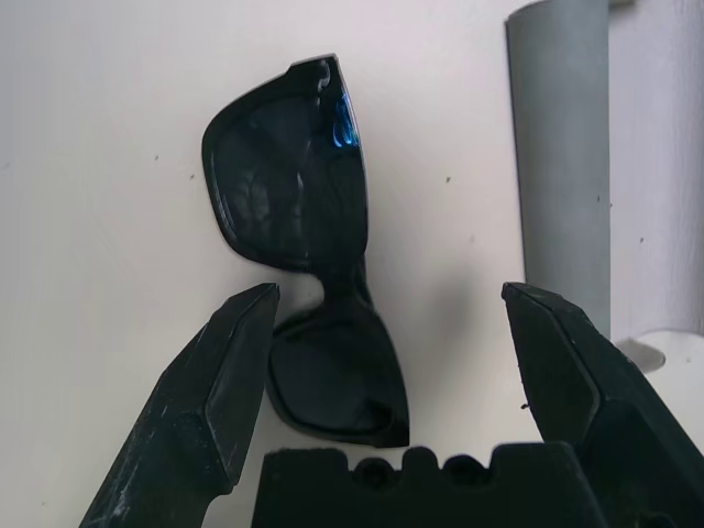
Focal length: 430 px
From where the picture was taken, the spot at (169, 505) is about 6.9 cm away.
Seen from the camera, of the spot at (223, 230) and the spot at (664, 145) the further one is the spot at (664, 145).
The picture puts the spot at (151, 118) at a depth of 14.3 cm.
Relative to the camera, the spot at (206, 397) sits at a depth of 7.7 cm.
